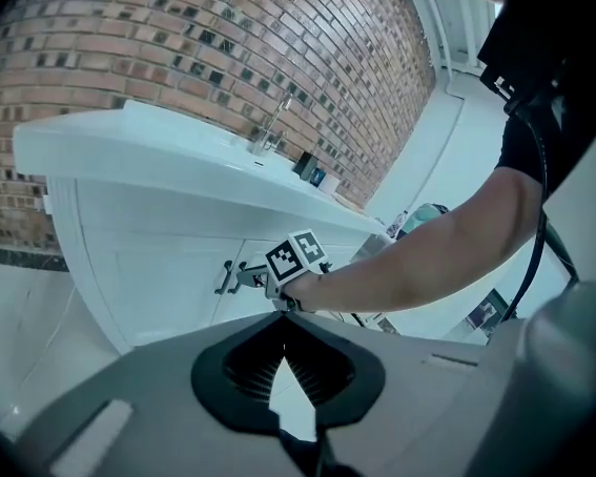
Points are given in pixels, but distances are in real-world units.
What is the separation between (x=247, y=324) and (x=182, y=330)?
0.522 metres

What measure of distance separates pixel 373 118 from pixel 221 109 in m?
0.979

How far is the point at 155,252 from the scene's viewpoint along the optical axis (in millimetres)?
212

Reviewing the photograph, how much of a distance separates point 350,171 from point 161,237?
1.214 m

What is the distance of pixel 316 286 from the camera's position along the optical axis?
0.252 metres

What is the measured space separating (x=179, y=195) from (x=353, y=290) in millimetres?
284

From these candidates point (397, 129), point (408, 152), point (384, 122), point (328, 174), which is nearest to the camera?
point (328, 174)

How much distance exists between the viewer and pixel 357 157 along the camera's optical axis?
3.465 ft

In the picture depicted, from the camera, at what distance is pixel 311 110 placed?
0.645 meters

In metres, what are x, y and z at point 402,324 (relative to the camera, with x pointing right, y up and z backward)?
(1.005, -0.812, -1.283)

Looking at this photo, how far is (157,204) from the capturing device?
173mm

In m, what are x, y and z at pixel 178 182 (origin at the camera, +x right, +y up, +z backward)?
(-0.133, 0.064, -0.144)

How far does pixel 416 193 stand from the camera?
4.208ft

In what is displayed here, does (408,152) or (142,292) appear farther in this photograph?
(408,152)

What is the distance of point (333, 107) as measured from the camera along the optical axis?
0.691m

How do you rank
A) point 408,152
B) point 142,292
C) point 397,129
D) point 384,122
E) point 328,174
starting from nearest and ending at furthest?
point 142,292 < point 328,174 < point 384,122 < point 397,129 < point 408,152

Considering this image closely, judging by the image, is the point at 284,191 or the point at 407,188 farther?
the point at 407,188

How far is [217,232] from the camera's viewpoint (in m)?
0.270

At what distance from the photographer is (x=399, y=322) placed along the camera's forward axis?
4.272 feet

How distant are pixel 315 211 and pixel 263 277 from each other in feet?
0.596

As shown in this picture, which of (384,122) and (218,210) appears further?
(384,122)

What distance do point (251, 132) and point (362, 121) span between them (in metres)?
0.737

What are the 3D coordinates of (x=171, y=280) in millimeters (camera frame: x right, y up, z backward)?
(-262, -88, -268)
